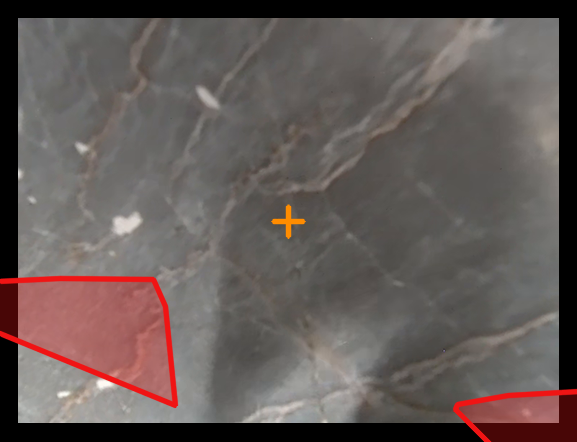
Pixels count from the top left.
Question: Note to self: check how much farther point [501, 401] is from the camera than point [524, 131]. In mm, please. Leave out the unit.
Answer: 23

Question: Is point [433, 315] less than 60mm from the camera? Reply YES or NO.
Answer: NO

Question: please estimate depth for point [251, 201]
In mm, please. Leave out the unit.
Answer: 77

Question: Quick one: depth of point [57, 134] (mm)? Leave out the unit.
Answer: 77

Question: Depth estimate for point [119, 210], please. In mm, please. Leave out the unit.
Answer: 82

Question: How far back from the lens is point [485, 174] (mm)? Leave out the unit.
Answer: 69

